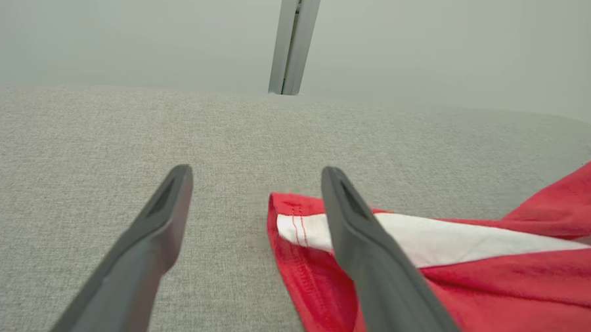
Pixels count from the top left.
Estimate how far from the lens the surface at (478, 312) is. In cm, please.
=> The depth is 18.2 cm.
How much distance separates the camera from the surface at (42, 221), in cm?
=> I'd say 18.8 cm.
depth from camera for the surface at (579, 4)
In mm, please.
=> Looks like 800 mm.
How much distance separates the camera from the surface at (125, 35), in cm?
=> Roughly 59.5 cm from the viewpoint.
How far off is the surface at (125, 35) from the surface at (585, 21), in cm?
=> Just about 107.0 cm.
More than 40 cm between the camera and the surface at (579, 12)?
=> Yes
